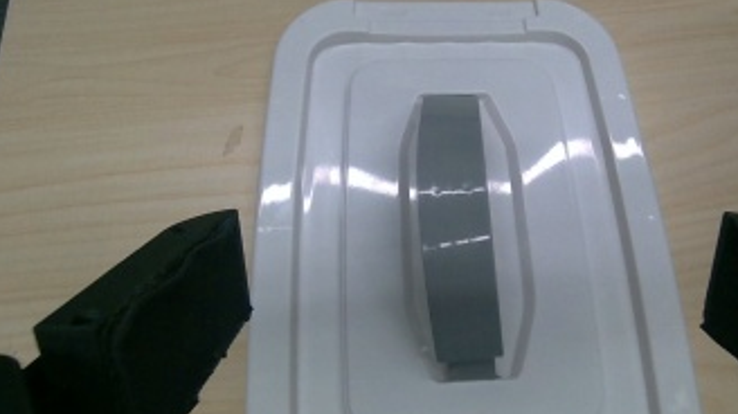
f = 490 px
In a left-right flipped copy of this picture, which side would the grey handle at <462, 228> be on relative to the white lid at <316, 160>, left or right? left
If the grey handle at <462, 228> were nudged slightly leftward in the image, would it get farther sideways from the white lid at <316, 160>? no
